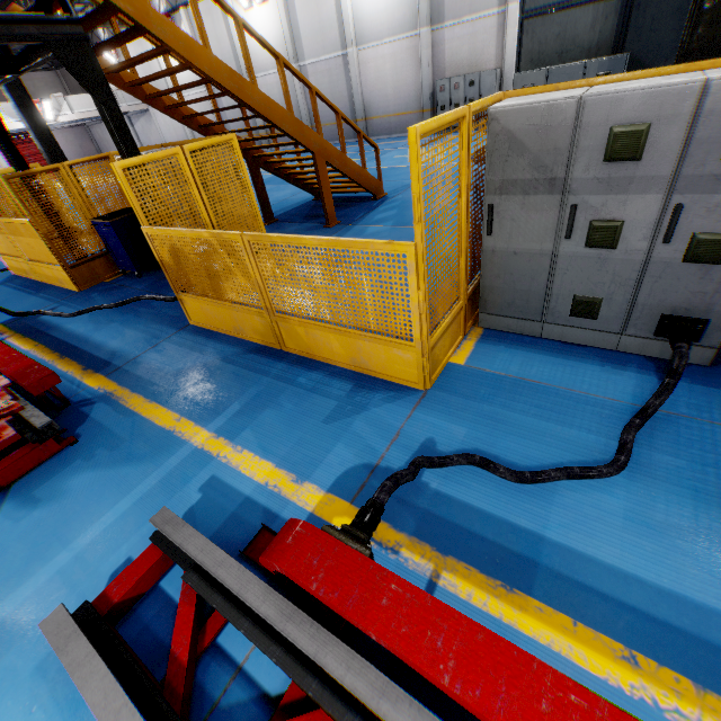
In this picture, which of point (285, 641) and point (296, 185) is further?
point (296, 185)

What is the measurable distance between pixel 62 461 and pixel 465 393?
409 cm

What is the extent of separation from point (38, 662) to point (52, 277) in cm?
862

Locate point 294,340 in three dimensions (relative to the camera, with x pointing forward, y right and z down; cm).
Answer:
(439, -80, -24)

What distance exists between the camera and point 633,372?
3377 millimetres

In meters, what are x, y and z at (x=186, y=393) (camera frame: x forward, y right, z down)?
(4.21, -2.03, 0.39)

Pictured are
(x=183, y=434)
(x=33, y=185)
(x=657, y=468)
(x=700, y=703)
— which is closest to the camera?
(x=700, y=703)

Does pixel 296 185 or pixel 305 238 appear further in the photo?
pixel 296 185

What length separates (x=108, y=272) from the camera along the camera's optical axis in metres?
8.06

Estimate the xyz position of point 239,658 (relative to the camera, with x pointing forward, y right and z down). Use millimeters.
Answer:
(2096, -704, 1732)

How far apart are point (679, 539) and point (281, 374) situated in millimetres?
3642

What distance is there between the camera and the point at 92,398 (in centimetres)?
445

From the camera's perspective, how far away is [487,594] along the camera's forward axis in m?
2.15

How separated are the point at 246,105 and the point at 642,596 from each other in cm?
787

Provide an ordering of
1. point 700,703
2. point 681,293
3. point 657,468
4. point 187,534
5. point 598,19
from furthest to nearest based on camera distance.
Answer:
point 598,19 → point 681,293 → point 657,468 → point 187,534 → point 700,703

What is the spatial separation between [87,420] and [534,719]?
185 inches

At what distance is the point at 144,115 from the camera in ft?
98.7

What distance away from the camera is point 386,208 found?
9008mm

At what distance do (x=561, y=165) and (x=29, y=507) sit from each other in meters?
5.49

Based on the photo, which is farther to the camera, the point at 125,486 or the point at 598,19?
the point at 598,19

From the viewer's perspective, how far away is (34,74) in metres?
31.5

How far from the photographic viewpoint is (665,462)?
104 inches

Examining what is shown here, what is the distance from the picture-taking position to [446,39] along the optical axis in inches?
645
